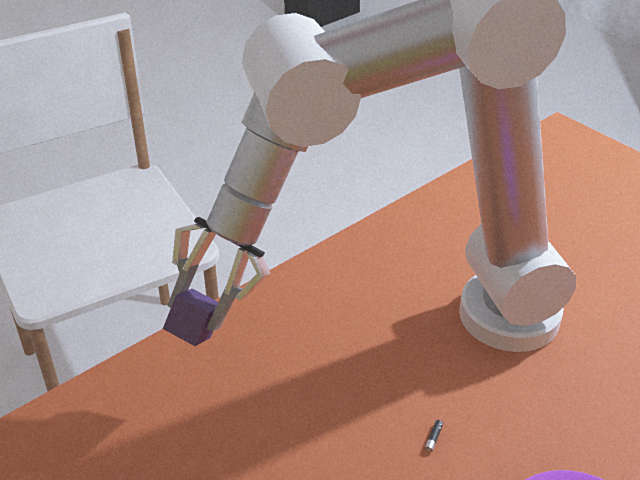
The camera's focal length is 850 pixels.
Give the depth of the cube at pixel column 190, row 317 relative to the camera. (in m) 0.987 metres
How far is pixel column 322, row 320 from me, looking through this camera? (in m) 1.182 metres
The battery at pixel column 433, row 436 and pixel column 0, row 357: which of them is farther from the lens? Pixel column 0, row 357
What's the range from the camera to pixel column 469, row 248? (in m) 1.147 metres
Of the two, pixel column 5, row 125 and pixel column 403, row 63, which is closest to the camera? Pixel column 403, row 63
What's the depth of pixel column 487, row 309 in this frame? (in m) 1.150 metres
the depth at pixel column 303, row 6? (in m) 3.623 metres
